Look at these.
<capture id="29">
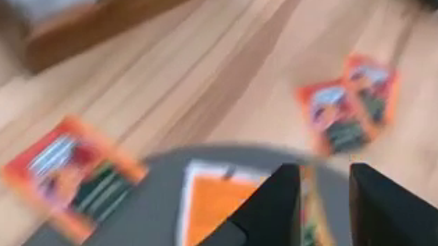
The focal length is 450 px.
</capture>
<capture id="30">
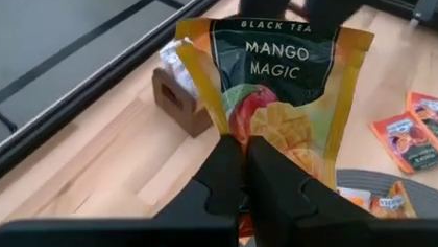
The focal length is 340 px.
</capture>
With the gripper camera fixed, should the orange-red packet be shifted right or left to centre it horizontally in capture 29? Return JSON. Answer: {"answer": "right"}
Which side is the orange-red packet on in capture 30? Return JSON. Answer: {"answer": "right"}
